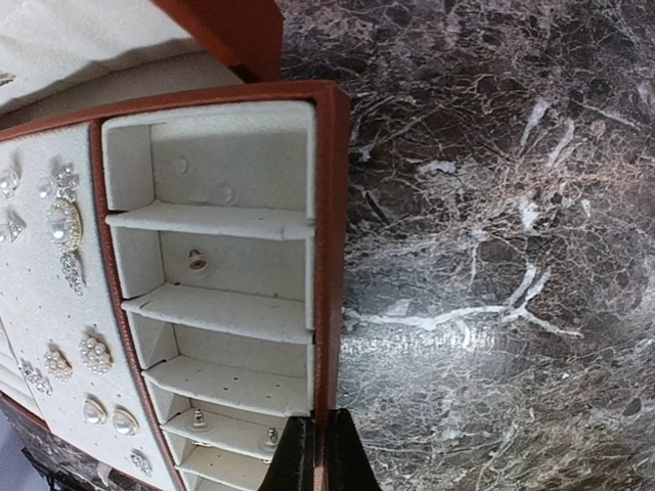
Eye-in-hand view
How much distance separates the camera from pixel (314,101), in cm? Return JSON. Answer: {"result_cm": 6.2}
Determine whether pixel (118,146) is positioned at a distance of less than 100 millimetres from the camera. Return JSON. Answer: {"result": true}
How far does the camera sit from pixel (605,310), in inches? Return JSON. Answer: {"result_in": 5.4}
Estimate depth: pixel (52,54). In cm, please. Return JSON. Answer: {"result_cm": 6.9}
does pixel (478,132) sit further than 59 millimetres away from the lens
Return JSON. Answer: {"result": true}
